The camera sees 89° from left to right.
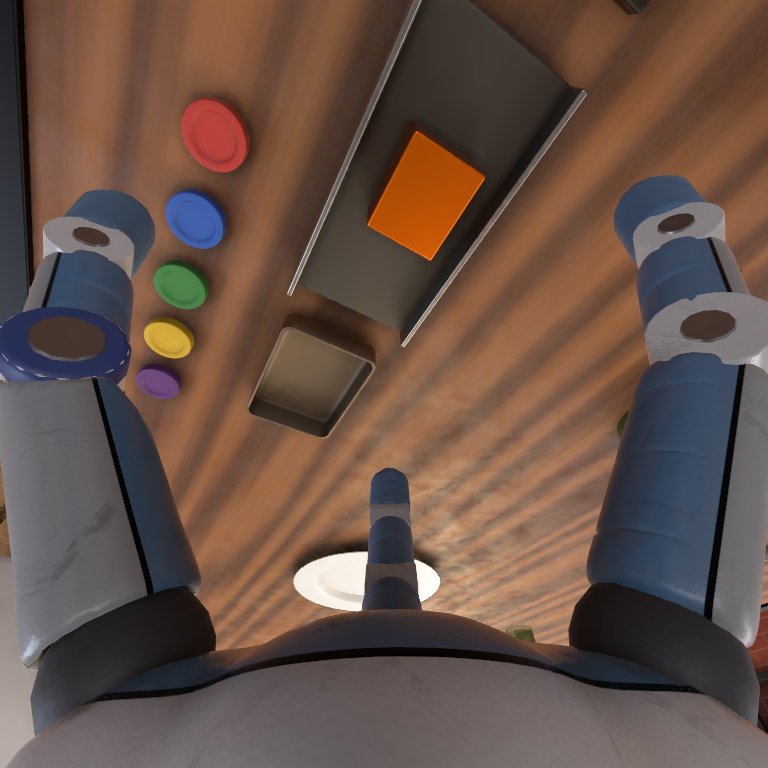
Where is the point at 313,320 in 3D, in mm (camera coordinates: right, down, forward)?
(-63, -56, 346)

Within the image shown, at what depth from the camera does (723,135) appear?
260 millimetres

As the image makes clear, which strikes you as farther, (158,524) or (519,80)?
(519,80)

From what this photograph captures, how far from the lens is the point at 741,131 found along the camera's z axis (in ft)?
0.85

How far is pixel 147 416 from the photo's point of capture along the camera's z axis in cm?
43.2

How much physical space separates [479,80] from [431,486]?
1.426 feet

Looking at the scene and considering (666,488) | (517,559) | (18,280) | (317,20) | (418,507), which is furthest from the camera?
(517,559)

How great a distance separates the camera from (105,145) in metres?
0.26

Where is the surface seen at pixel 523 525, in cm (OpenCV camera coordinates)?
(21.4, 21.7, 59.8)

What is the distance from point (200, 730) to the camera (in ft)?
0.09

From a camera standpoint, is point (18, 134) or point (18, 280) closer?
point (18, 134)

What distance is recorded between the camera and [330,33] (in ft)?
0.74

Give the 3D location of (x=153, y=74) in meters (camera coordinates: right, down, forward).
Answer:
(-0.140, -0.188, 0.236)

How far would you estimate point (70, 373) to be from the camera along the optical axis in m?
0.06

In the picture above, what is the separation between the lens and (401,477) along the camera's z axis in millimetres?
182

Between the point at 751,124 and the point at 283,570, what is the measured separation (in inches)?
31.06

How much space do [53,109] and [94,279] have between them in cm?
27.5

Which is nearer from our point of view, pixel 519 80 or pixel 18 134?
pixel 519 80

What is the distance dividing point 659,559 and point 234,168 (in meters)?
0.30

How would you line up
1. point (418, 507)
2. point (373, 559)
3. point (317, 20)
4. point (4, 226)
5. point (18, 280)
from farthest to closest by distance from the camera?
point (418, 507) > point (18, 280) > point (4, 226) > point (317, 20) > point (373, 559)

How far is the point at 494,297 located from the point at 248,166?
0.21 m

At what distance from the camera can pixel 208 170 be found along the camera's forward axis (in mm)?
271

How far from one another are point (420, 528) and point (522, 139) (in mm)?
518
